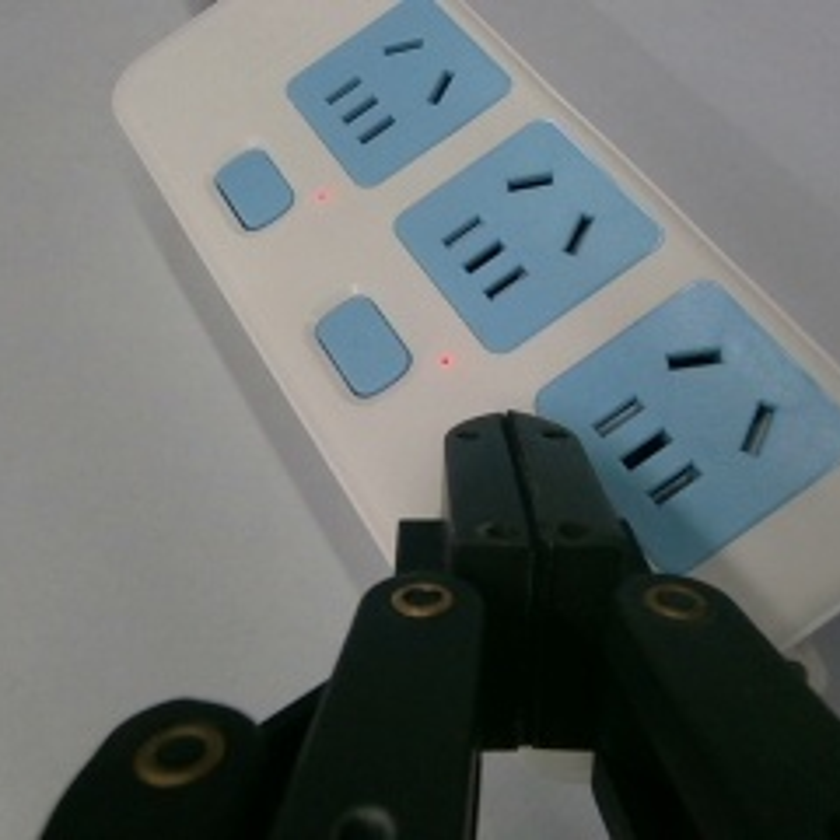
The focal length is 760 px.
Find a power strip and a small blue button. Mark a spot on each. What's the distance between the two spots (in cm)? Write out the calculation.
Power strip: pixel (460, 271), depth ≈ 12.7 cm
Small blue button: pixel (362, 344), depth ≈ 12.7 cm
Gap across the image ≈ 2.0 cm
Depth gap = 12.7 - 12.7 = 0.0 cm
Total distance = √(gap across the image² + depth gap²) = √(2.0² + 0.0²) = 2.0 cm
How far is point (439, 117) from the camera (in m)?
0.139
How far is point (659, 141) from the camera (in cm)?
16.0
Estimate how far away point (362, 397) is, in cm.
12.5
